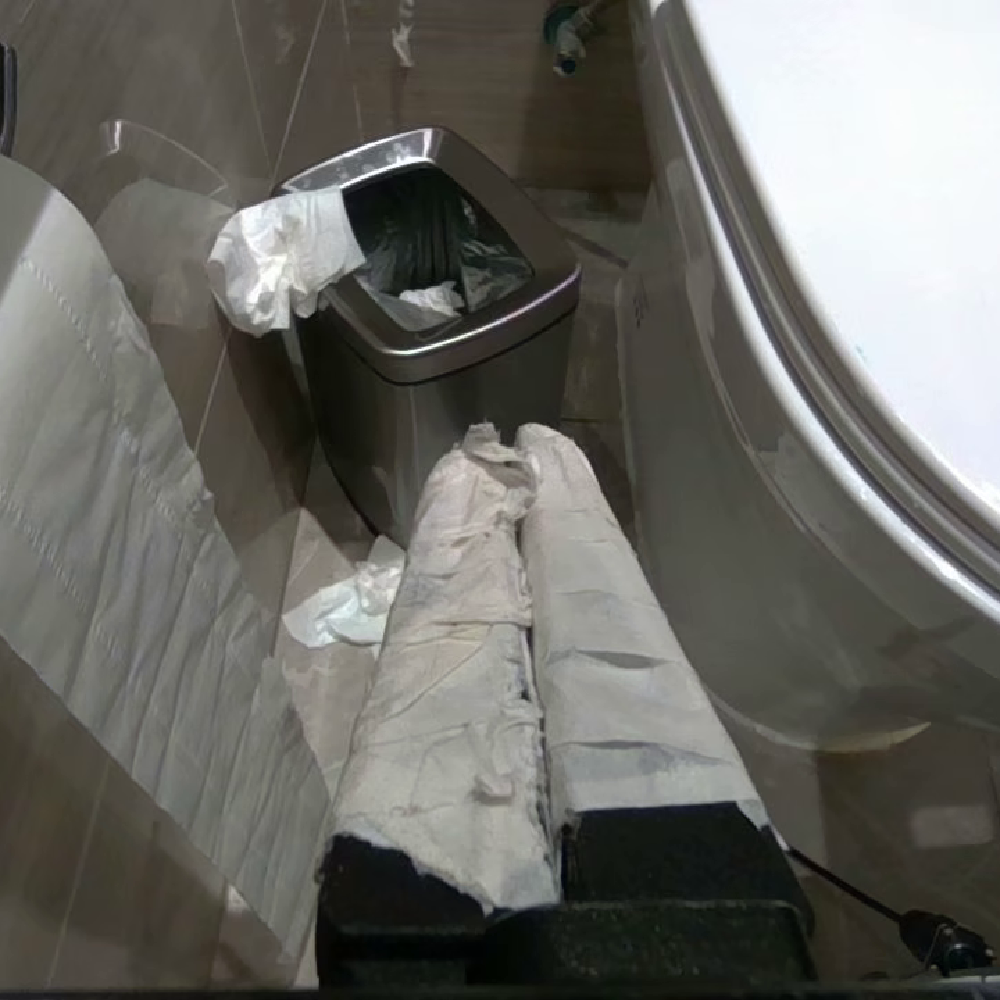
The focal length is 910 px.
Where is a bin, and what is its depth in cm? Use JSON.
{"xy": [415, 372], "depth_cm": 61.4}
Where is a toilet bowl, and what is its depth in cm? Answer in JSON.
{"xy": [965, 296], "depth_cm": 39.9}
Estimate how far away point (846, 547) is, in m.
0.41
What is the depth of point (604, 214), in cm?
112.3
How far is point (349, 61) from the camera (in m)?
1.01
